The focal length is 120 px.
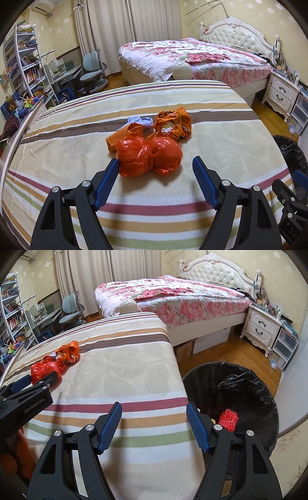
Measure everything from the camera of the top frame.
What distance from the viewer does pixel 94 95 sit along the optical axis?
34.0cm

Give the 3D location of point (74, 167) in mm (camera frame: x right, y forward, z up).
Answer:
(-130, 150, -61)

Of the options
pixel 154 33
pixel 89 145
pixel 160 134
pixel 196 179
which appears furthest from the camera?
pixel 154 33

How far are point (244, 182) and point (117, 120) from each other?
0.769 ft

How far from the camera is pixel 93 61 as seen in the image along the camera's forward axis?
69.09 inches

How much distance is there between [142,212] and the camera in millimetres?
103

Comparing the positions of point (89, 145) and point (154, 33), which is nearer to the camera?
point (89, 145)

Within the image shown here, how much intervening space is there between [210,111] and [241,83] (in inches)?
35.05

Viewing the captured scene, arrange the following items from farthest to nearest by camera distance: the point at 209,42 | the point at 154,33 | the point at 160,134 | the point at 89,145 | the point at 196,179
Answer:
the point at 154,33 → the point at 209,42 → the point at 89,145 → the point at 160,134 → the point at 196,179

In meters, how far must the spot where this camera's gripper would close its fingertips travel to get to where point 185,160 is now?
0.041

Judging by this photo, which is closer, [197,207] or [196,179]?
[197,207]

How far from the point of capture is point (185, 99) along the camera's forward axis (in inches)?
9.78

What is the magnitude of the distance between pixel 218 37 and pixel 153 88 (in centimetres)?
258.7

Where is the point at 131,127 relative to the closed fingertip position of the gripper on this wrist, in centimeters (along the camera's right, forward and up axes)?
(-3.2, 2.3, 3.7)

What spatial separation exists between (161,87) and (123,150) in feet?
0.775

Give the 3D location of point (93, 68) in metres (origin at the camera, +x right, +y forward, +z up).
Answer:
(-1.217, 1.871, 1.209)

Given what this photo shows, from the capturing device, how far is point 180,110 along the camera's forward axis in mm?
167

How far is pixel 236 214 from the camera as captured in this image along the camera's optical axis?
3.21 inches

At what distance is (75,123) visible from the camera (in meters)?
0.238

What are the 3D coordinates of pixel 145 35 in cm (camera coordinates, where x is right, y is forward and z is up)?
(-23.2, 205.5, 216.2)

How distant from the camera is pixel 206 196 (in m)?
0.073

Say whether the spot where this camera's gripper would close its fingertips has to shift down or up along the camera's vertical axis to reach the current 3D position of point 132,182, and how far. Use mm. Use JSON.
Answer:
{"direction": "down", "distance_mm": 29}

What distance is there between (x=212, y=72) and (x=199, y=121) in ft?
1.785

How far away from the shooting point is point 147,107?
23.9 cm

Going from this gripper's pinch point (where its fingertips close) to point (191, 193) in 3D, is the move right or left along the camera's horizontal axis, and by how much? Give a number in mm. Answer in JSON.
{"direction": "right", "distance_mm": 40}

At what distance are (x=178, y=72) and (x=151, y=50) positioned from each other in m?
0.599

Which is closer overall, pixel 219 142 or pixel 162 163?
pixel 162 163
